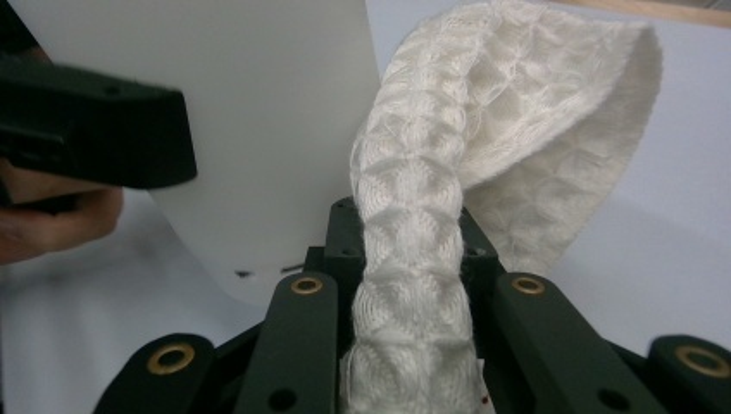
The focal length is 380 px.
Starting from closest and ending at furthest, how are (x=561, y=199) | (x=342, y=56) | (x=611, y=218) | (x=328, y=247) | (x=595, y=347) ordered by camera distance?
(x=595, y=347), (x=328, y=247), (x=342, y=56), (x=561, y=199), (x=611, y=218)

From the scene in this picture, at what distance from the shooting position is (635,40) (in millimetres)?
92

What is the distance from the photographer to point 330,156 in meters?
0.115

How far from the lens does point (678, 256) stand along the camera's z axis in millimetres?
162

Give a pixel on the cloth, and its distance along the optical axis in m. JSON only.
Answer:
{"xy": [518, 111], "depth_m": 0.102}

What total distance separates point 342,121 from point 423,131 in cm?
3.7

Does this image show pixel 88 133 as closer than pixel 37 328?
Yes

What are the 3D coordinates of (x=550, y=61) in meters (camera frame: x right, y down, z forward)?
(0.050, -0.039, 0.100)

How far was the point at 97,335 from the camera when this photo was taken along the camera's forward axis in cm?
17.9

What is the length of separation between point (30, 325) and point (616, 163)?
27.1 cm

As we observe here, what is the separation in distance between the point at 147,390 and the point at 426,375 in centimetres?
4.1

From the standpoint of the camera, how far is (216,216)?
12.3 cm

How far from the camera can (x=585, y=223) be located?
5.19 inches

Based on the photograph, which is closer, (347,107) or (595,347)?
(595,347)

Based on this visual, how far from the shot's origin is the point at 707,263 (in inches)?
6.21

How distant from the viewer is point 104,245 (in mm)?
222

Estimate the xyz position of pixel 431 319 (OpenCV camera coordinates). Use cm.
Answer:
(1.2, 2.0, 6.5)

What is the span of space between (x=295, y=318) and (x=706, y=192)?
8.54 inches
